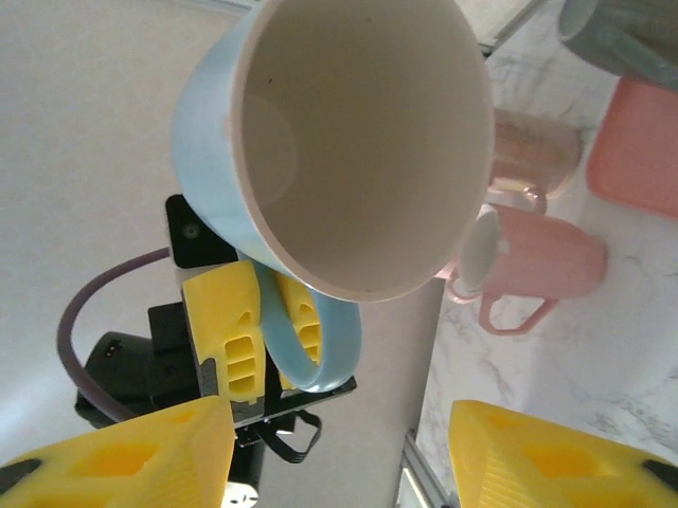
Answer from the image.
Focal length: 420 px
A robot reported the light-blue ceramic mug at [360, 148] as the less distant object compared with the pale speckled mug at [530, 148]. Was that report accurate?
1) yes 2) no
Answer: 1
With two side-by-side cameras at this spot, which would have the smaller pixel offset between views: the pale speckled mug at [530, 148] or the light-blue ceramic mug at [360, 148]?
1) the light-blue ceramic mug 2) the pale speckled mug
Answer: 2
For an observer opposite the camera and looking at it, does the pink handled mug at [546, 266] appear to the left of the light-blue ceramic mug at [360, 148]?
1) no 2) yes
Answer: 2
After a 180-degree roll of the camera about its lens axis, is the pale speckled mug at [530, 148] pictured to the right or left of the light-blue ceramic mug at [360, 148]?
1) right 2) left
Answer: 2
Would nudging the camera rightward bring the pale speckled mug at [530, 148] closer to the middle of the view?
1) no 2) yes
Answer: 2
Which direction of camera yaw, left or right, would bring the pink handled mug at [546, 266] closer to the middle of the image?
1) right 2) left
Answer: 1
